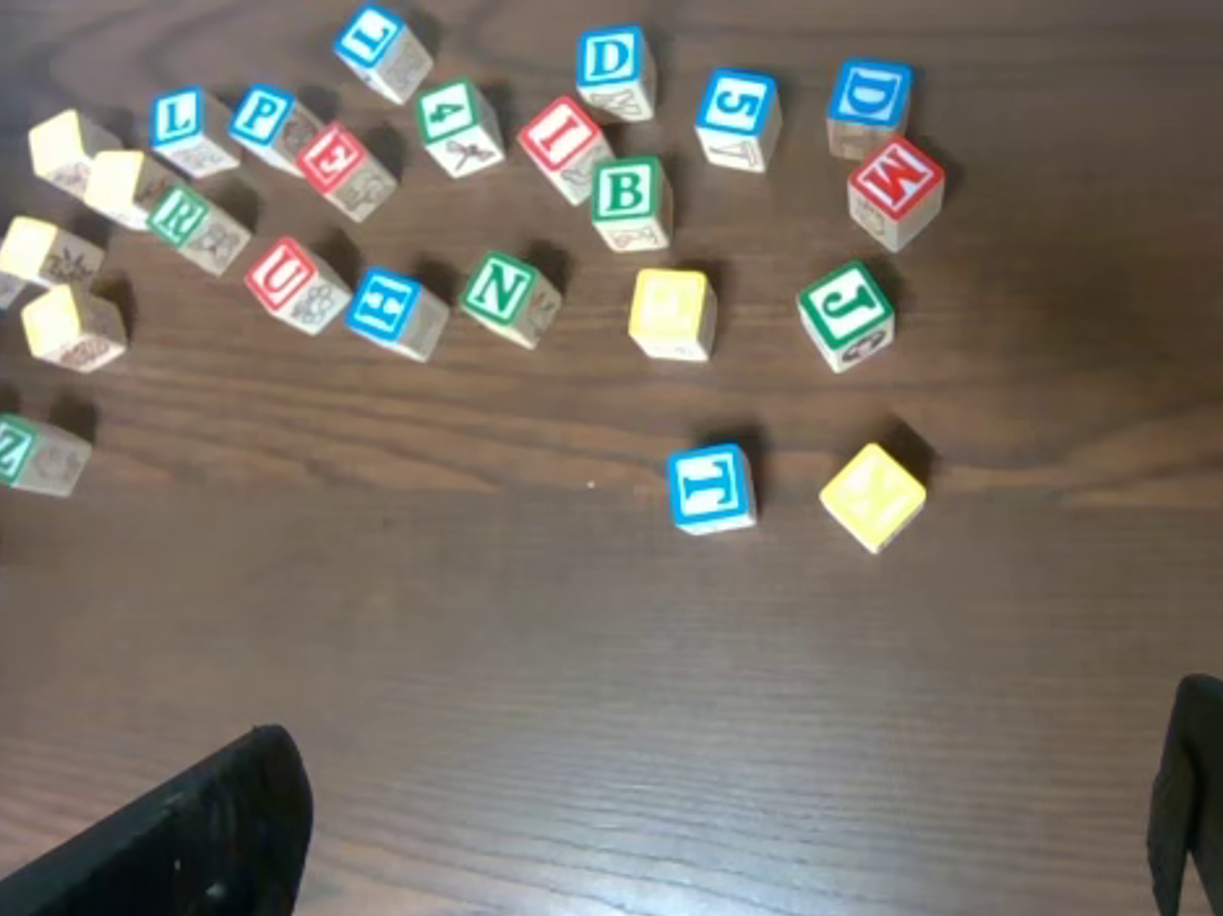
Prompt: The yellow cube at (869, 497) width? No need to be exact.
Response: 3cm.

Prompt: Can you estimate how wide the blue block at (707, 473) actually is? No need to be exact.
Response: 3cm.

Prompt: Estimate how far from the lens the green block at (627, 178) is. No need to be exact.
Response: 37cm.

